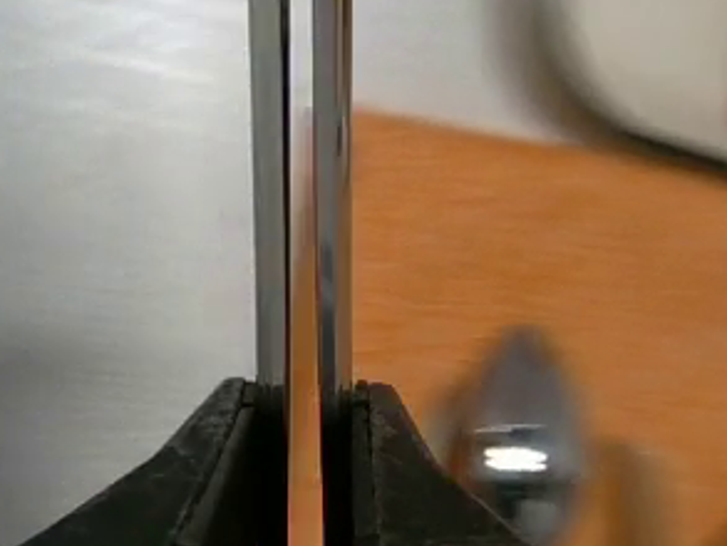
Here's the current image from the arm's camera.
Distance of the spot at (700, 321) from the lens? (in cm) I'd estimate 30.7 cm.
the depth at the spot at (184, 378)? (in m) I'd say 0.234 m.
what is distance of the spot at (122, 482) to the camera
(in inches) About 3.9 in from the camera.
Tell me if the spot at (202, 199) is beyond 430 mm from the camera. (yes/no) No.
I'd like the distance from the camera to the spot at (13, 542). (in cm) I'd say 22.0 cm.
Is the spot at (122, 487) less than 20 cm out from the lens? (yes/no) Yes.
